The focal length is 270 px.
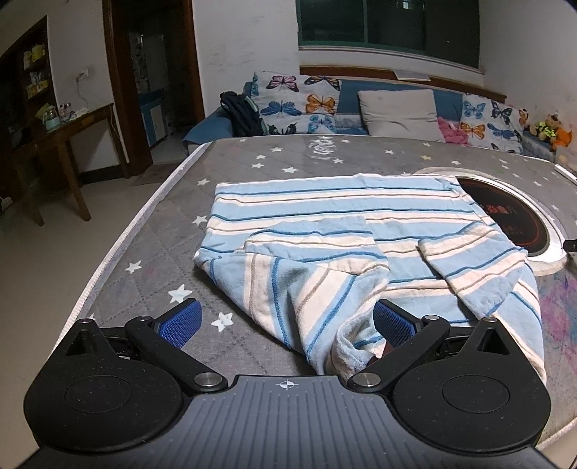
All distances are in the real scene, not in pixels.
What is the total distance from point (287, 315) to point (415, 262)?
14.9 cm

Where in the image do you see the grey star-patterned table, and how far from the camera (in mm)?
[155, 231], 341 mm

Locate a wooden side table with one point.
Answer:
[61, 144]

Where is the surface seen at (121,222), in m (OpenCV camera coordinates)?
(-1.157, -0.105, 1.626)

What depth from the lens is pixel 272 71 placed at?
5.734 ft

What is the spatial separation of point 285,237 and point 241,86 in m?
1.960

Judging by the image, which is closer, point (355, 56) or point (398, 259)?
point (398, 259)

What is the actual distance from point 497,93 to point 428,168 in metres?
2.591

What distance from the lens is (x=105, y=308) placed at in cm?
23.4

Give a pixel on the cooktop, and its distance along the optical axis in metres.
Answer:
(512, 220), 0.321 metres

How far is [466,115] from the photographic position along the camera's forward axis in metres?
1.560

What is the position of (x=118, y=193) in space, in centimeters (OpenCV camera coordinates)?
(-147.1, -37.8, 198.7)

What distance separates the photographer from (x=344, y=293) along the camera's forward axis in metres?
0.206

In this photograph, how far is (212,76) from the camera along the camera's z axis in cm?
176.3

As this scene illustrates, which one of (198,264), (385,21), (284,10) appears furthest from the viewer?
(385,21)

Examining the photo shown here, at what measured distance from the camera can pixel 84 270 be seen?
4.128 ft

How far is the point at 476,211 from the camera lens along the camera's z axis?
341mm

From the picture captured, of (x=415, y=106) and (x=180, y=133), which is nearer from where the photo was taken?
(x=415, y=106)

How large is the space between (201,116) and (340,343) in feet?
7.301

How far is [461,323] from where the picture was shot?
0.641 feet

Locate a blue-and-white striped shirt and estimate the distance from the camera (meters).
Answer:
(346, 231), 0.287 meters
